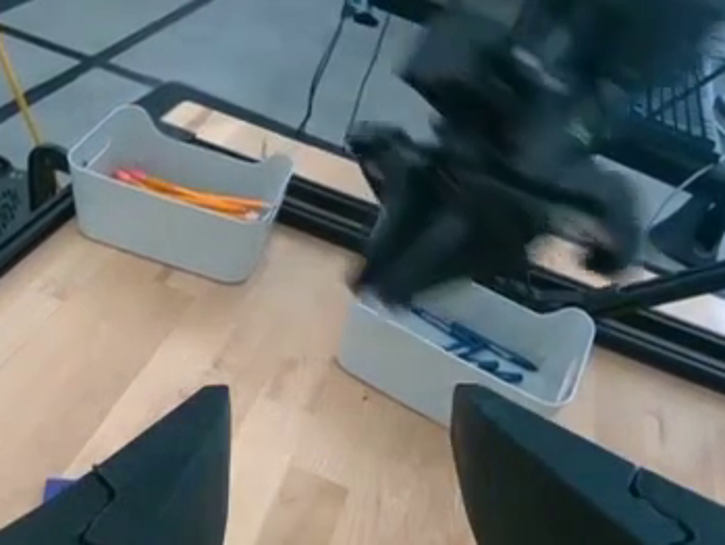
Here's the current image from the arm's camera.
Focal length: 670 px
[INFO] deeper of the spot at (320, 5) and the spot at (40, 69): spot at (320, 5)
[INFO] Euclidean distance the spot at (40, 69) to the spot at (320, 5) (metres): 1.80
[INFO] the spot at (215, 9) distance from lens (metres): 3.41
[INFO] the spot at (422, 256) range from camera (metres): 0.34
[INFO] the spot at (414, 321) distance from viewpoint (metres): 0.65
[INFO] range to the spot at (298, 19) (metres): 3.56
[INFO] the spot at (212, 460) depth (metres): 0.08
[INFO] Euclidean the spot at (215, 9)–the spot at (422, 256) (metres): 3.44
